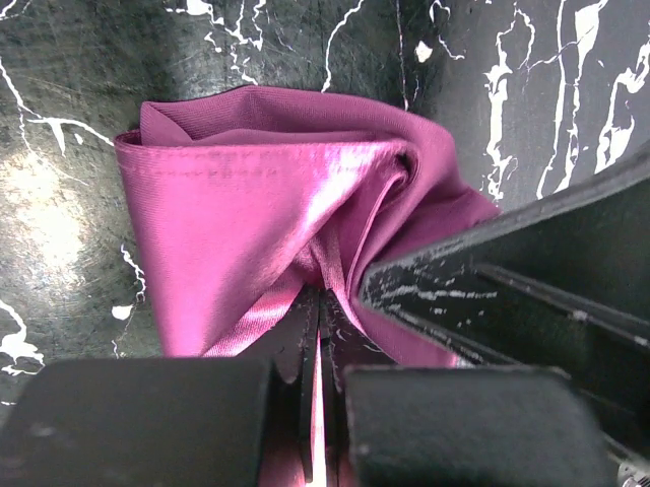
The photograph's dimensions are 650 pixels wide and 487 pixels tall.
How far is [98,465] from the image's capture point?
0.093ft

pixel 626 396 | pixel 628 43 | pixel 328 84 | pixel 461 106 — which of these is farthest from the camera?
pixel 628 43

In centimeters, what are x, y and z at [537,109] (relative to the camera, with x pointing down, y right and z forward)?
(-5.9, 9.0, 16.7)

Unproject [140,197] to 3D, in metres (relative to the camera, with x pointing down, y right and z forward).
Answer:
(-0.013, -0.048, 0.101)

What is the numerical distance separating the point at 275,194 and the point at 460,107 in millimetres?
88

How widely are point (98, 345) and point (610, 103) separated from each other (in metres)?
0.237

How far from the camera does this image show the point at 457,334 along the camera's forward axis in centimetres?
10.9

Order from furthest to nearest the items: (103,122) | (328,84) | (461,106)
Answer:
(461,106) → (328,84) → (103,122)

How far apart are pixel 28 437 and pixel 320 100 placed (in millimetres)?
113

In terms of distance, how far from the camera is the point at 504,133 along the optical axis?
165 mm

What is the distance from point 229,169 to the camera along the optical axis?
10.5 cm

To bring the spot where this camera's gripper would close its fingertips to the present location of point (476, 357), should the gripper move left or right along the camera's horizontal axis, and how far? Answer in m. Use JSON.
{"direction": "right", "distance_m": 0.042}

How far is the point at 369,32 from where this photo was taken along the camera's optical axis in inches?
5.10

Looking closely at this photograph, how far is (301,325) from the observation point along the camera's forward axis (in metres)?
0.103

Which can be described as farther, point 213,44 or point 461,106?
point 461,106

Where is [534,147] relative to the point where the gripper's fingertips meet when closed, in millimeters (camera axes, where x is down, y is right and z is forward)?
(-63, 94, 25)

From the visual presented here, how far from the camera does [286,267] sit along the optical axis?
0.127 m

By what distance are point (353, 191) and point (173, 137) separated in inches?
2.12

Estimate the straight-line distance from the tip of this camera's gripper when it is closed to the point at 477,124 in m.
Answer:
0.093

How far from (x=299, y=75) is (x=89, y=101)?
0.061m

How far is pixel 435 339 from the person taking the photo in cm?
11.0

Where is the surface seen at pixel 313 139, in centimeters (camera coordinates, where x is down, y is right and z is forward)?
(-3.2, -0.4, 11.8)

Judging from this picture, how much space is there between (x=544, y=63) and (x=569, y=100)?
2.4 centimetres

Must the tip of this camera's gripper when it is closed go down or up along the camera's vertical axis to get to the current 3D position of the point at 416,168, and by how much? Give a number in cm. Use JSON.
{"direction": "up", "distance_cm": 4.3}

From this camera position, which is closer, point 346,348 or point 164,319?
point 346,348

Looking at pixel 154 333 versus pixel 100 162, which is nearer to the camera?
pixel 100 162

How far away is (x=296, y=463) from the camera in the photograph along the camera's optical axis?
0.063 meters
